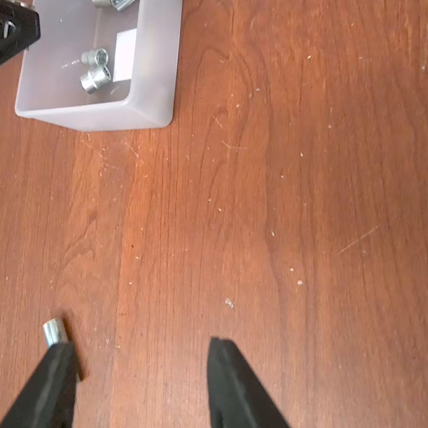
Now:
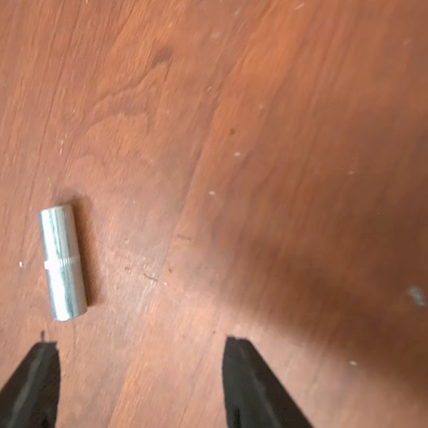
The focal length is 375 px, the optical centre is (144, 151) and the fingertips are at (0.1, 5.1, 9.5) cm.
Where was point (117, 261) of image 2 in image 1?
[92, 343]
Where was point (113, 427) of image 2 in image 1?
out of view
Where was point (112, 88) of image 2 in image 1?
[72, 241]
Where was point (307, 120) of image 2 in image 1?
[162, 229]
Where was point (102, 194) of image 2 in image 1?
[77, 305]
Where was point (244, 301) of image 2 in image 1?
[159, 340]
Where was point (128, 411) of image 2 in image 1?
out of view
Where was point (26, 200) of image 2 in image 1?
[37, 325]
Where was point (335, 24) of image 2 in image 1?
[162, 180]
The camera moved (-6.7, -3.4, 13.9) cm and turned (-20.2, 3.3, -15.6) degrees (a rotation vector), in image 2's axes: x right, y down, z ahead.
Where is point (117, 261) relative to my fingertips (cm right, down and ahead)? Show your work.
Same point in image 1: (92, 343)
Lens distortion: small, but non-square pixels can throw off triangulation
Depth ≈ 17.5 cm
Right of the camera ≈ -1.3 cm
Down from the camera ≈ 4.8 cm
Offset = (right, down, depth) − fingertips = (-1.3, 4.8, 17.5) − (0.1, 5.1, 9.5) = (-1.4, -0.3, 8.0) cm
Between the fingers? no
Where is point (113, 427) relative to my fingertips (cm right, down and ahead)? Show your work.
Same point in image 1: out of view, so can't triangulate
Depth ≈ 17.1 cm
Right of the camera ≈ -1.4 cm
Down from the camera ≈ 11.7 cm
Offset = (right, down, depth) − fingertips = (-1.4, 11.7, 17.1) − (0.1, 5.1, 9.5) = (-1.5, 6.6, 7.6) cm
Between the fingers? no
